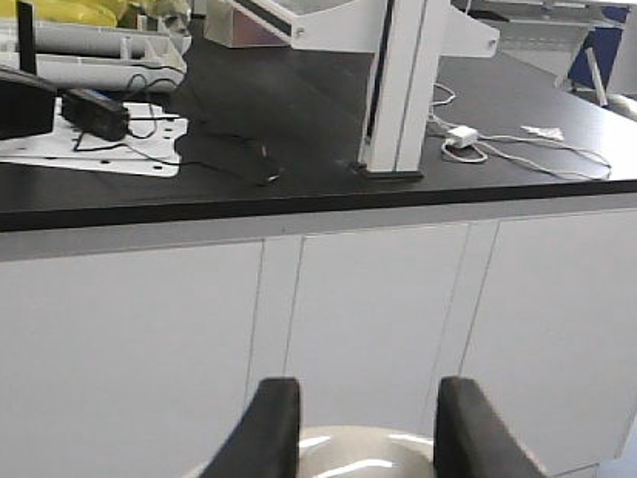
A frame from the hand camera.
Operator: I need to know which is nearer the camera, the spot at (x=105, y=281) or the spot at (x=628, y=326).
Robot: The spot at (x=105, y=281).
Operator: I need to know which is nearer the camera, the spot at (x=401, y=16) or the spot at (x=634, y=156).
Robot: The spot at (x=401, y=16).
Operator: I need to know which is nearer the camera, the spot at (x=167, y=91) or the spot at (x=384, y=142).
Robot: The spot at (x=384, y=142).
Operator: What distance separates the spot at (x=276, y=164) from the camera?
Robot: 110.4 cm.
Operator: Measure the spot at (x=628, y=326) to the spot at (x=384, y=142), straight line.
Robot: 71.0 cm.
